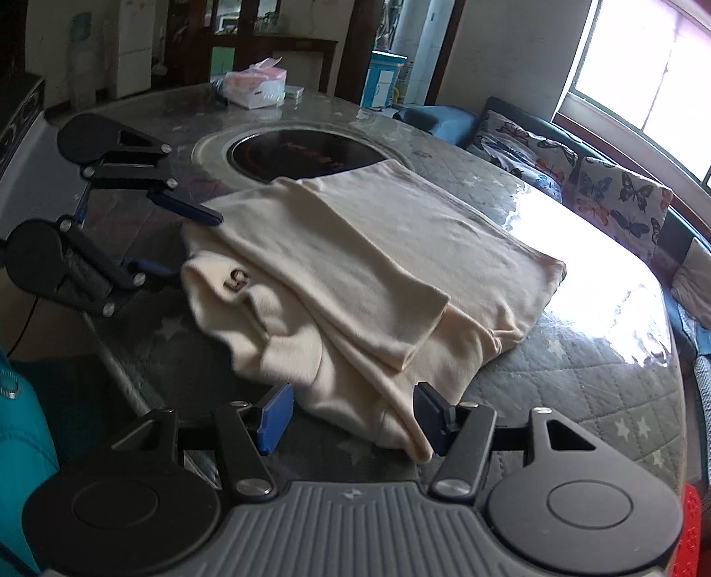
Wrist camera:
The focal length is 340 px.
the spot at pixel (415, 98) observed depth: 159.7 in.
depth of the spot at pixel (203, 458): 5.7 in.
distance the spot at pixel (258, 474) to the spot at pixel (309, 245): 8.9 in.
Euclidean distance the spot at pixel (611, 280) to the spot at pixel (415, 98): 177.3 in.
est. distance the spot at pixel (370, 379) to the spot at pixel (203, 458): 4.1 in.
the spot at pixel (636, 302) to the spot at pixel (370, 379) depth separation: 7.4 in.
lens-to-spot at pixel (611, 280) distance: 15.6 in.
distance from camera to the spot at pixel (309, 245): 10.7 in.
